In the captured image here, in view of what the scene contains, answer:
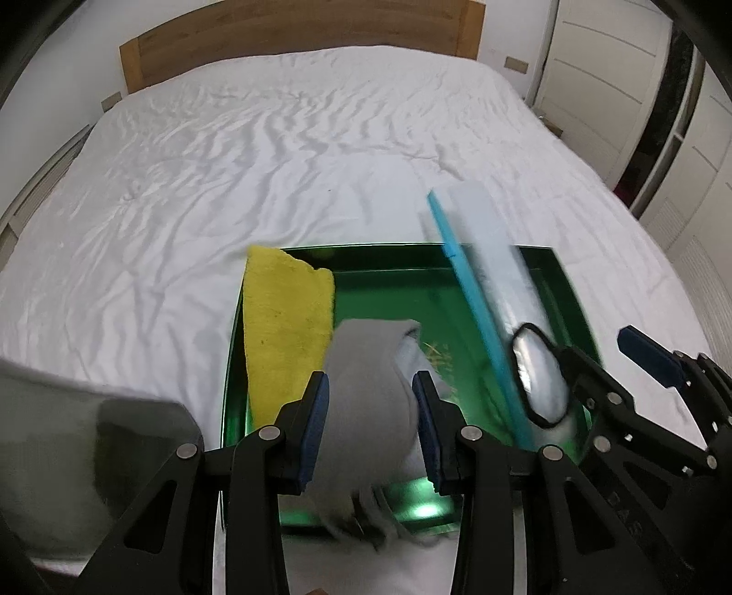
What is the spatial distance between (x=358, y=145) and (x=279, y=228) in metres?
0.226

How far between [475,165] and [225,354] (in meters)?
0.416

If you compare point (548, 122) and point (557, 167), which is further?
point (548, 122)

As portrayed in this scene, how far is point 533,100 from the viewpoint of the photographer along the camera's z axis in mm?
1118

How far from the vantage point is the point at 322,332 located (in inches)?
8.09

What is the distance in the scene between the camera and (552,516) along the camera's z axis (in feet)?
0.141

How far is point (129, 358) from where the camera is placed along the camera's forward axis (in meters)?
0.191

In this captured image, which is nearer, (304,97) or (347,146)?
(347,146)

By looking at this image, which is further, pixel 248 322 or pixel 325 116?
pixel 325 116

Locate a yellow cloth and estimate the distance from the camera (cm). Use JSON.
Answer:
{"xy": [284, 321], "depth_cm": 19.7}

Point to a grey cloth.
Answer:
(366,366)

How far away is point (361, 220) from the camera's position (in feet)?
0.944

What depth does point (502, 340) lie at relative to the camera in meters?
0.160

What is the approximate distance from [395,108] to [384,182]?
0.337 metres

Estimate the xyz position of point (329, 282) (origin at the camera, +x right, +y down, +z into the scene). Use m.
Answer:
(-0.029, -0.024, 0.231)

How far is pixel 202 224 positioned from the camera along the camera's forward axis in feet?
0.895

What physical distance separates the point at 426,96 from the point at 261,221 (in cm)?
61.1

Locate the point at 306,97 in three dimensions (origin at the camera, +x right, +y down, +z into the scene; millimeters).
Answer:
(-146, -537, 551)

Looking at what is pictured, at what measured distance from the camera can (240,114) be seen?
496 millimetres
